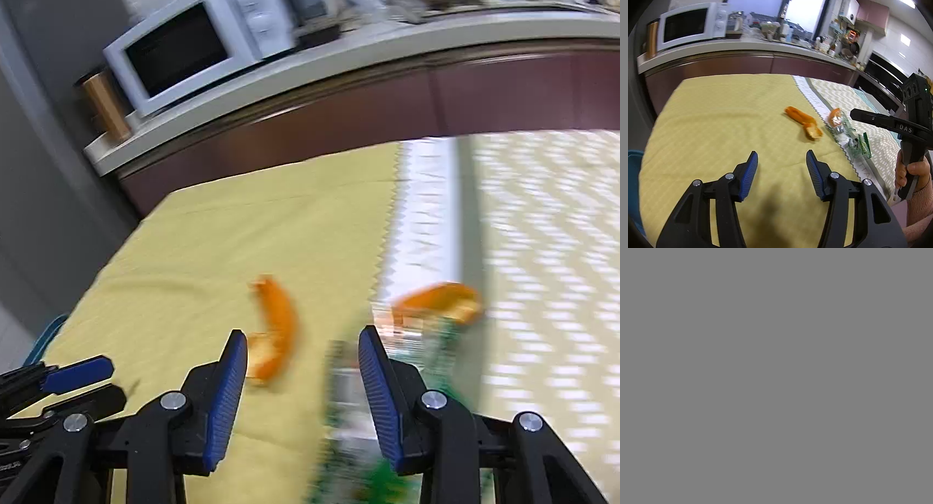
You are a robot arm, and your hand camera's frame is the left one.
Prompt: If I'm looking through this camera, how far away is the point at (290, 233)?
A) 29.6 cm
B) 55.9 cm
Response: A)

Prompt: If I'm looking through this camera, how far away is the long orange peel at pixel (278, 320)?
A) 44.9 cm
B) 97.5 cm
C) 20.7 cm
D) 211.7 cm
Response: C)

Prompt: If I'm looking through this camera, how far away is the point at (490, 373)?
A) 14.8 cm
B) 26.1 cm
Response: A)

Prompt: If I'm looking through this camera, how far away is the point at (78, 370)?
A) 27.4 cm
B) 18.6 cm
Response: B)

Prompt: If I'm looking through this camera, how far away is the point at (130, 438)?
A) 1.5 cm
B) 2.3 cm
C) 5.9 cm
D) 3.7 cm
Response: C)

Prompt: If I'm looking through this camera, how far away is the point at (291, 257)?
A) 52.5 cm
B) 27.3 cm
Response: B)

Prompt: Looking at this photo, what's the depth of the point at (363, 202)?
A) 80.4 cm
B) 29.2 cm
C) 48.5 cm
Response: B)

